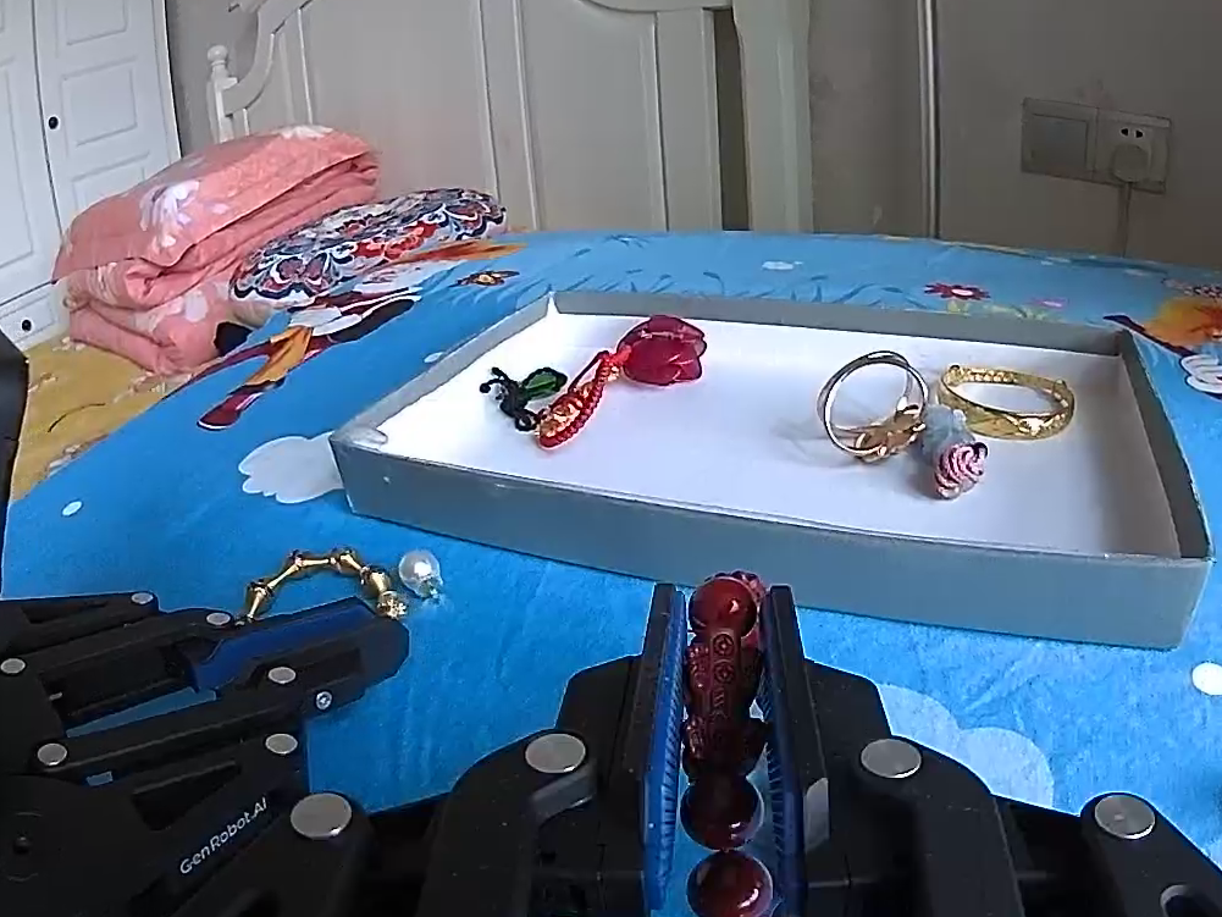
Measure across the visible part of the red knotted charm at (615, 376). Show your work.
Actual size ≈ 8.1 cm
Endpoints: (543, 411), (702, 334)
Size in pixels = √((702 − 543)² + (411 − 334)²) = 177 px
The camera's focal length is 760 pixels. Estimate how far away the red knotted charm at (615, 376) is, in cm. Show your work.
Distance = focal length × actual size ÷ size in pixels = 760 × 8.1 ÷ 177 = 34.8 cm
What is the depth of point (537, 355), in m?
0.369
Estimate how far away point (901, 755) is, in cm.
7.3
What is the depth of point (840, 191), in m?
0.925
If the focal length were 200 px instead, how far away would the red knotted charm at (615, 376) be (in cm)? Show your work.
Distance = focal length × actual size ÷ size in pixels = 200 × 8.1 ÷ 177 = 9.2 cm
